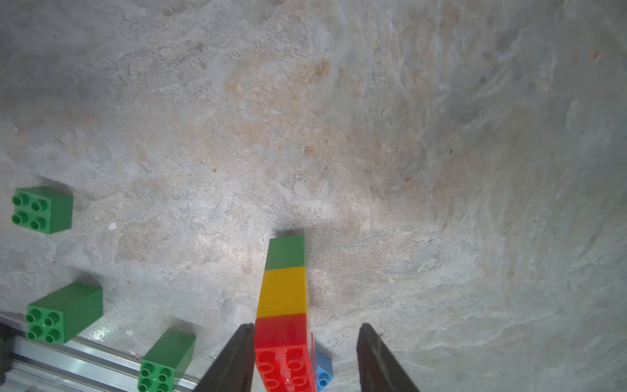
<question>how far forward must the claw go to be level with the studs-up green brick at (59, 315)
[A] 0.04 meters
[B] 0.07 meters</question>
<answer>B</answer>
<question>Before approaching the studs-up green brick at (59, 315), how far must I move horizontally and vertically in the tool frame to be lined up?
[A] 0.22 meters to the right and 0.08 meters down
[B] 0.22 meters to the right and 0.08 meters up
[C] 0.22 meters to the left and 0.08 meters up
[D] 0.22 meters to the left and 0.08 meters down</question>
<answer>D</answer>
